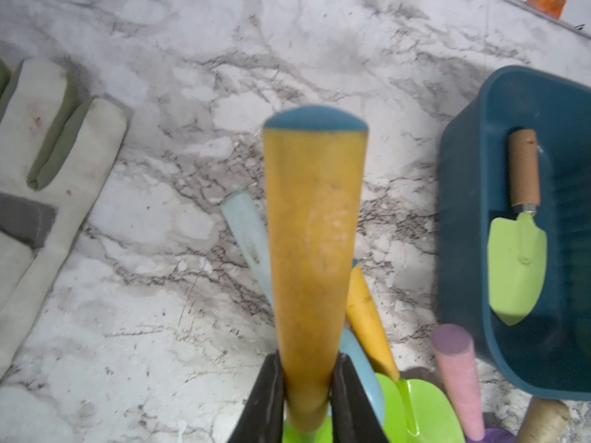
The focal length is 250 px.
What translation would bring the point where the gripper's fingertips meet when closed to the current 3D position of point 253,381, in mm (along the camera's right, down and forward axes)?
(-37, 67, 102)

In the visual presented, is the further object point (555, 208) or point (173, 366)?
point (555, 208)

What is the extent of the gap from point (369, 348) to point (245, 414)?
15.4 centimetres

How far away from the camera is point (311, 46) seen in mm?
257

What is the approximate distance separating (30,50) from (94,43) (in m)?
0.05

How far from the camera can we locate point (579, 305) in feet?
0.75

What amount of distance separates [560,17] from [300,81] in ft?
1.27

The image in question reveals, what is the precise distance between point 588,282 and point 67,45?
20.30 inches

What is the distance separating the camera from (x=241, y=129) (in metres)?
0.23

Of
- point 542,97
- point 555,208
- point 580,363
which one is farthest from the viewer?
point 555,208

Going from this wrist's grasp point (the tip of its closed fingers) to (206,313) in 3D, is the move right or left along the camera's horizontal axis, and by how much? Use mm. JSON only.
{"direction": "left", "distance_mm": 74}

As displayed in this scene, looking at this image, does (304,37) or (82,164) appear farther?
(304,37)

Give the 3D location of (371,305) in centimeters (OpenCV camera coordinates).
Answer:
(5.9, 6.1, 18.8)

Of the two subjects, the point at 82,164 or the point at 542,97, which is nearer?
the point at 82,164

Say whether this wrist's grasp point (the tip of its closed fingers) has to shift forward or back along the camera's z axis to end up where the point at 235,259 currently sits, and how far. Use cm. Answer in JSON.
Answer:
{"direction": "forward", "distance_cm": 11.6}

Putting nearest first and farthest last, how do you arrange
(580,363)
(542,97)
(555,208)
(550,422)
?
(550,422) → (580,363) → (542,97) → (555,208)

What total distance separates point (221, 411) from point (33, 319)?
150mm

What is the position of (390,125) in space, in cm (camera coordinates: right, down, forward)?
(9.9, -9.3, 25.5)

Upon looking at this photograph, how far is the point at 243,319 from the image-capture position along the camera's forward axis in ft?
0.67

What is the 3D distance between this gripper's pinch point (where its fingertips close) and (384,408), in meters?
0.13

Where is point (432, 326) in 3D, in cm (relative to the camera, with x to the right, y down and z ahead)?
(12.9, 9.2, 22.6)

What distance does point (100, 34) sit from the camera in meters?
0.23

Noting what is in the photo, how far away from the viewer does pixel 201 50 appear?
0.24 meters

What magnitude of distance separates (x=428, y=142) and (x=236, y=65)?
0.21 m

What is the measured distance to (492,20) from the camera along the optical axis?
304 millimetres

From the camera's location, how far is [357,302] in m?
0.18

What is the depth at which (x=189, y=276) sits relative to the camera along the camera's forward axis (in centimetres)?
20.3
